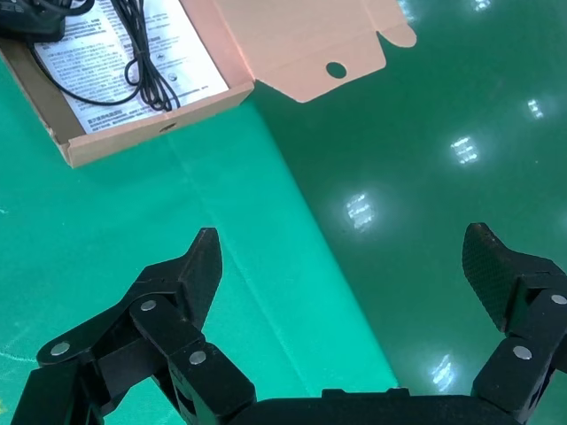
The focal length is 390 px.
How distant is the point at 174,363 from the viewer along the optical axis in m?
0.083

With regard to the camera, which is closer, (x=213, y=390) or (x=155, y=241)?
(x=213, y=390)

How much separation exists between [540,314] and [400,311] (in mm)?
403

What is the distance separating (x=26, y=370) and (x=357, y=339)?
12.25 inches

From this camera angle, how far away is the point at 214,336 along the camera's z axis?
37.6 cm

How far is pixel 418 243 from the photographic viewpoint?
50.0 centimetres

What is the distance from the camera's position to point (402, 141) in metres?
0.519

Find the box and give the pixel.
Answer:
(143, 137)

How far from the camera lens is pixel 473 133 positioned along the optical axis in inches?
22.81

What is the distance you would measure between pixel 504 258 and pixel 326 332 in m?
0.330

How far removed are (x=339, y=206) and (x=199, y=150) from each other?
172 mm

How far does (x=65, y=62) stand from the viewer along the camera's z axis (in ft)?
1.191

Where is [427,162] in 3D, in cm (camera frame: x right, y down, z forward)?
(20.4, -7.1, 53.2)

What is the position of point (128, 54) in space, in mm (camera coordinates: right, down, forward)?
(-149, -152, 386)

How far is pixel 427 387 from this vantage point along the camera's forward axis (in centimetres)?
46.5

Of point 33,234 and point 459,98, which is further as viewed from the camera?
point 459,98

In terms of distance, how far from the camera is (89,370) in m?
0.090

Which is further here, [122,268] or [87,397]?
[122,268]
